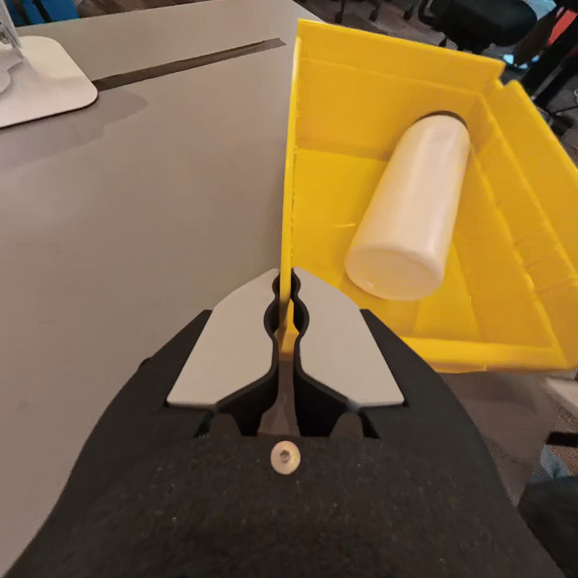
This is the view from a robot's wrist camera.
* **pixel x=248, y=5 depth:** 0.456 m
* **pixel x=34, y=410 distance to camera:** 0.159 m
* **camera-nearest of pixel x=455, y=37 and pixel x=200, y=554:** pixel x=200, y=554
* **closest to lens, pixel x=88, y=104 or pixel x=549, y=29:** pixel x=88, y=104
* **distance from pixel x=200, y=554 to pixel x=34, y=410:** 0.199 m
* **depth to pixel x=249, y=93:** 0.340 m
* **line length pixel x=248, y=5 to pixel x=249, y=93:** 0.285 m
